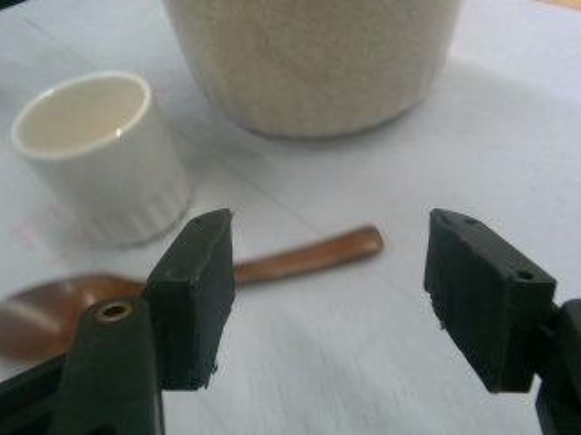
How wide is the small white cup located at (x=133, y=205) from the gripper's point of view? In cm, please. 5.7 centimeters
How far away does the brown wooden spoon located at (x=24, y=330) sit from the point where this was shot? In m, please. 0.182 meters
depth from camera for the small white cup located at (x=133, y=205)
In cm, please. 18.8 centimeters
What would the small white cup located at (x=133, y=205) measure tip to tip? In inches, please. 3.4 inches
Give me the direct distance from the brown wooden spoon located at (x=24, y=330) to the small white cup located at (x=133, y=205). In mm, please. 76 millimeters
